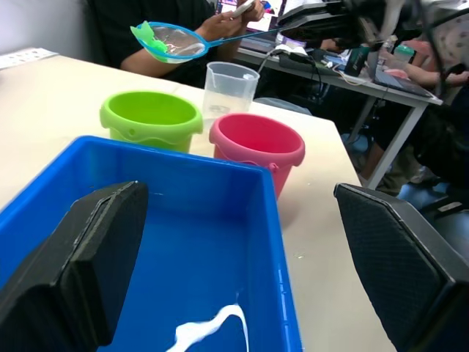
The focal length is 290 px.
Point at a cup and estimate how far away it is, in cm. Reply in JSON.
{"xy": [230, 82], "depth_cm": 50.7}
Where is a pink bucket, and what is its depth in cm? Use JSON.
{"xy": [246, 138], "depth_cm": 40.8}
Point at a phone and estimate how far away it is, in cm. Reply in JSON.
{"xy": [239, 10], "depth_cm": 76.5}
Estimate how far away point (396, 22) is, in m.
0.305
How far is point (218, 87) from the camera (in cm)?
51.8
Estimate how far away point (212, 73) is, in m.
0.507
